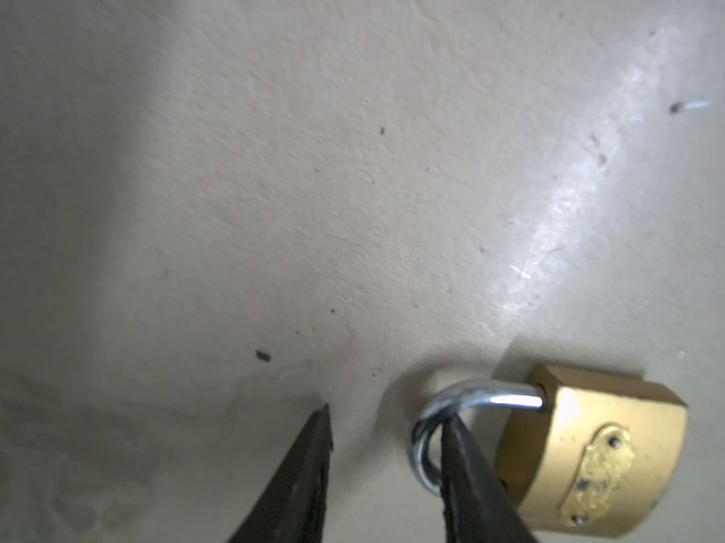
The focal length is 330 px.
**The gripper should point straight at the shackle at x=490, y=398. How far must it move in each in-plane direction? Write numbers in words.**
Twenty-eight millimetres to the right; fifteen millimetres up.

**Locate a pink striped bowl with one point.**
No pink striped bowl visible.

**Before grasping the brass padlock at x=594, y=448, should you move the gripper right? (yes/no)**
Yes.

